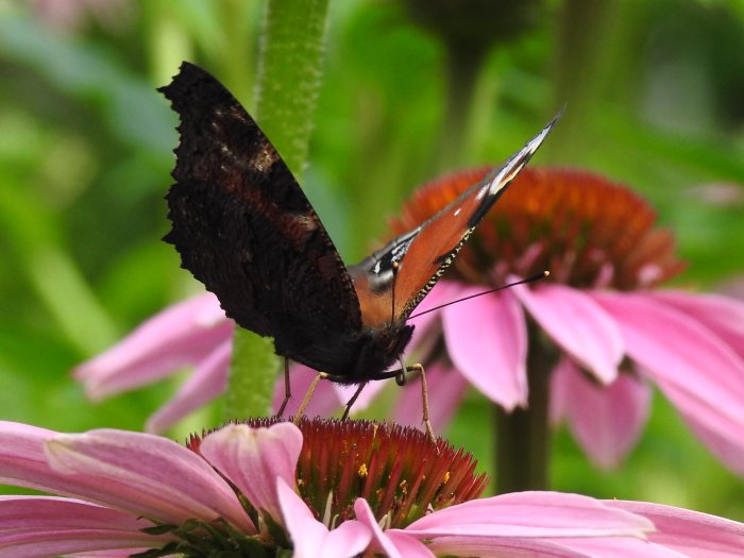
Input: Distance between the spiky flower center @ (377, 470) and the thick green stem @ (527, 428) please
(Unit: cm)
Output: My estimate is 5.5 centimetres.
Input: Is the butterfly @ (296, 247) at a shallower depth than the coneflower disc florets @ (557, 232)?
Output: yep
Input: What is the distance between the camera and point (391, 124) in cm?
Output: Depth: 35.2 centimetres.
